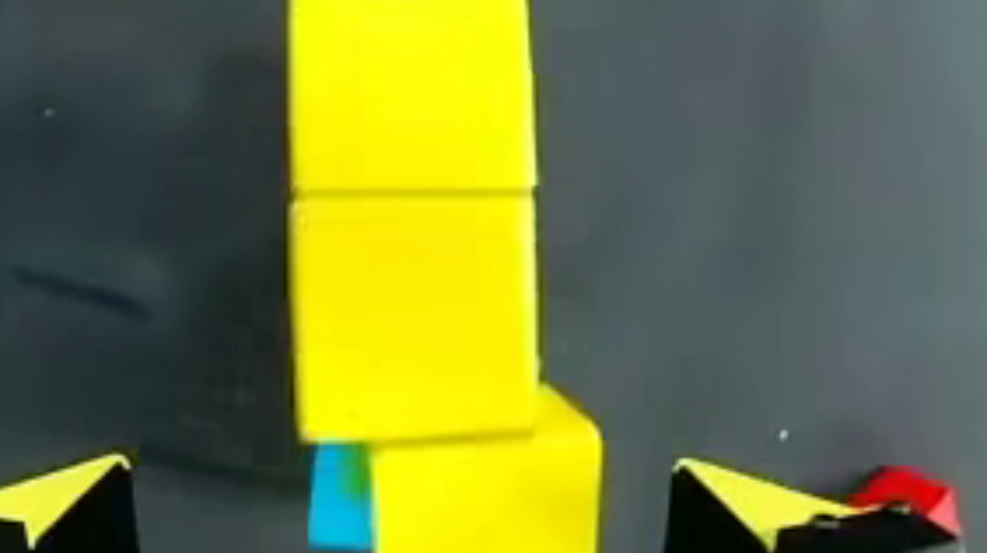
The width across the yellow cube at (x=414, y=288) works out to 3 centimeters.
From the lens, the yellow cube at (x=414, y=288) is about 9 centimeters away.
